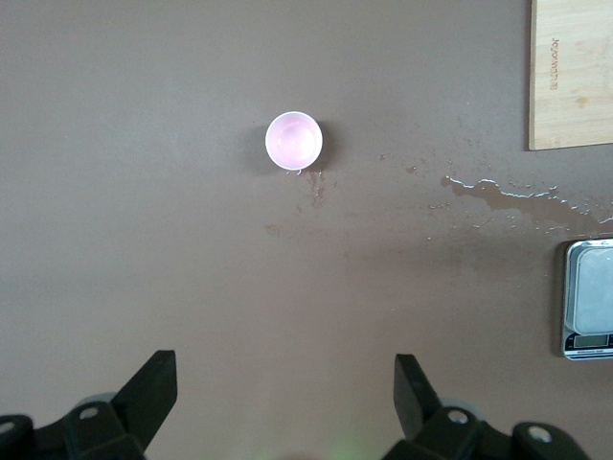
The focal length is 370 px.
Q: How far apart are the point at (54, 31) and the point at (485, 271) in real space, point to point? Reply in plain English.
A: Around 30.2 in.
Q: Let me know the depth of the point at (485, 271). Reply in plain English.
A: It's about 23.9 in away.
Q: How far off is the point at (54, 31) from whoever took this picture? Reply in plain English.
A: I'd estimate 21.8 in.
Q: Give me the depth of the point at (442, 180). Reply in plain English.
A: Somewhere near 22.9 in.
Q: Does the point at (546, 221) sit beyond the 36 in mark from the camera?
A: No.
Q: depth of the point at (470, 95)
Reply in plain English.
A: 21.8 in or so.
